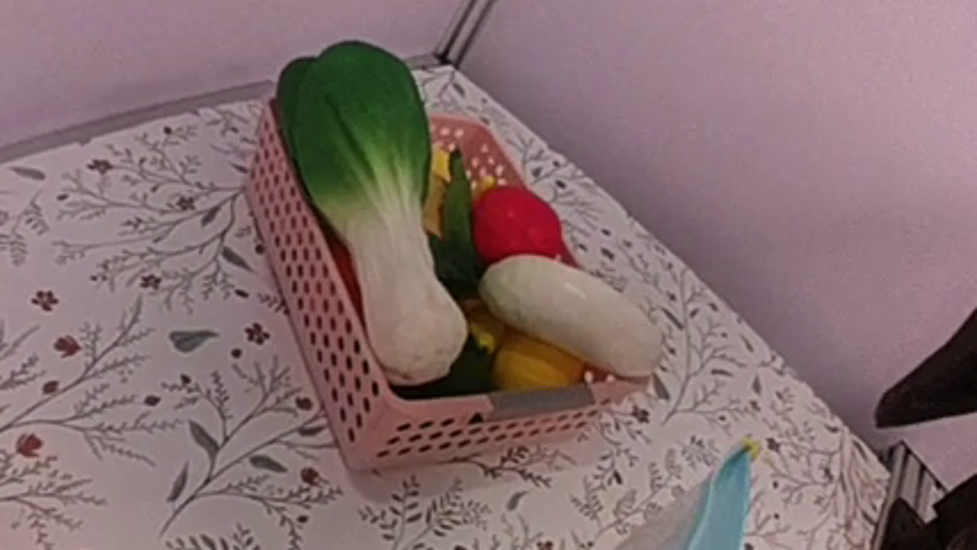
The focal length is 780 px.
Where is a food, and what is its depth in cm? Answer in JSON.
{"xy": [546, 297], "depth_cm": 49.2}
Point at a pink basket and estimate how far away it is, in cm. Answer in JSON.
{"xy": [384, 432], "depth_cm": 43.6}
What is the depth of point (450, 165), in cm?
52.3
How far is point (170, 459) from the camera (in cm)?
41.8
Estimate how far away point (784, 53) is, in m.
0.718
